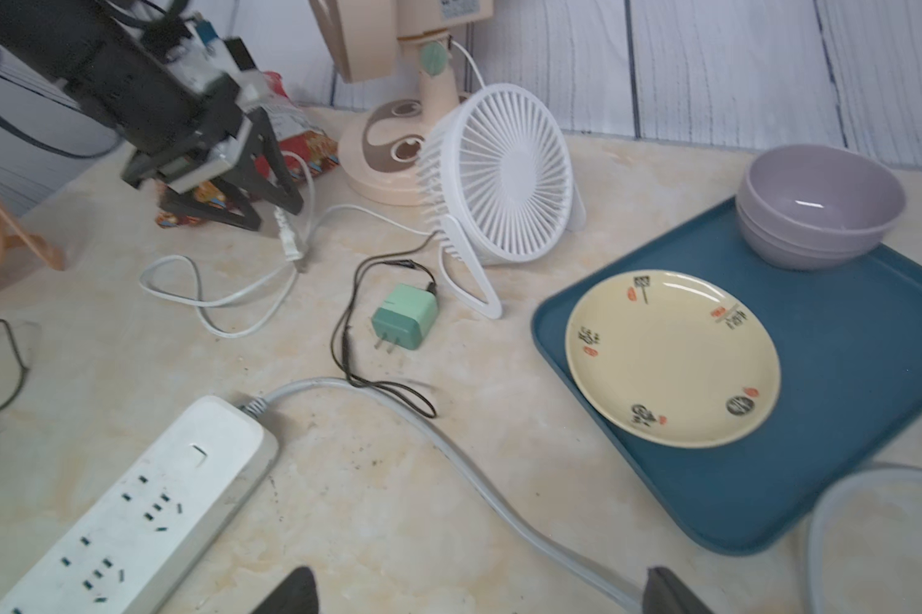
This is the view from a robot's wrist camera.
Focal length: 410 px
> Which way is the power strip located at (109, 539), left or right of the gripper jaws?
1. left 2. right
1. left
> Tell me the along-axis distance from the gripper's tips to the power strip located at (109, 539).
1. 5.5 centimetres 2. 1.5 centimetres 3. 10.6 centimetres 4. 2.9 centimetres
3. 10.6 centimetres
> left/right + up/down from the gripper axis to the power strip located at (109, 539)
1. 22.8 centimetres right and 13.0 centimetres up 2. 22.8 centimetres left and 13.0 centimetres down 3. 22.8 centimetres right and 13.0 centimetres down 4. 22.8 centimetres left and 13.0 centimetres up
2. 22.8 centimetres left and 13.0 centimetres down
